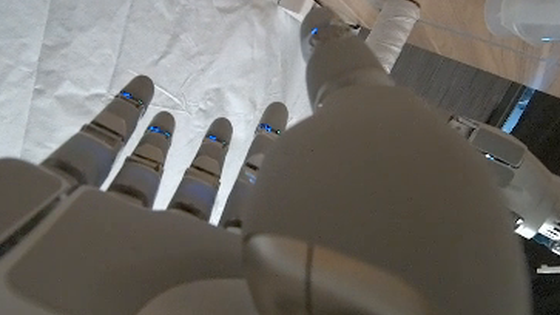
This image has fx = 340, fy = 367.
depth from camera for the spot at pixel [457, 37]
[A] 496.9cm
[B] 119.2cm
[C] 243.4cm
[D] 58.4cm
D
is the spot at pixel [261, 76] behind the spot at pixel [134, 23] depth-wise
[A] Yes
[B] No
A
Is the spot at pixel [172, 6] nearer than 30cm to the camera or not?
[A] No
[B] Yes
A
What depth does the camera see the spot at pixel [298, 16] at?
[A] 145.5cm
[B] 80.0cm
B
